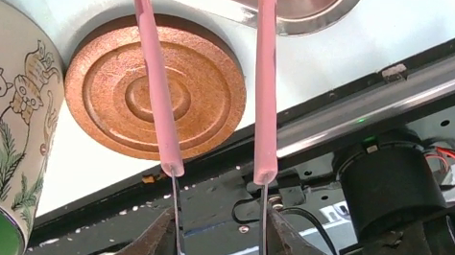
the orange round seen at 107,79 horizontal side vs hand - left
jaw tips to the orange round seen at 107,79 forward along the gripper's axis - 111 millimeters
